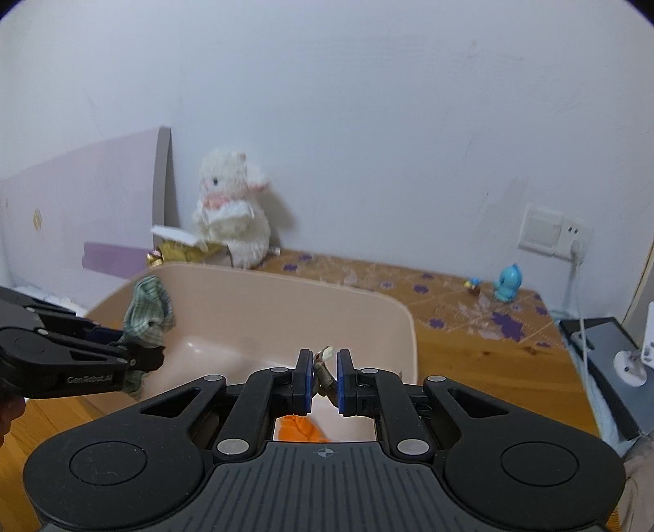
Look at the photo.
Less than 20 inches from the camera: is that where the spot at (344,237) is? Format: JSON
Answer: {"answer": false}
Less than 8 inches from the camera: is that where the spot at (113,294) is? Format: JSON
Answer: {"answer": false}
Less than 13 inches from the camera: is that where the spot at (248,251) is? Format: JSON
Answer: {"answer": false}
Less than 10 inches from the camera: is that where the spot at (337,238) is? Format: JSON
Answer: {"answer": false}
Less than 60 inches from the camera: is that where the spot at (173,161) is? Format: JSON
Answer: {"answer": true}
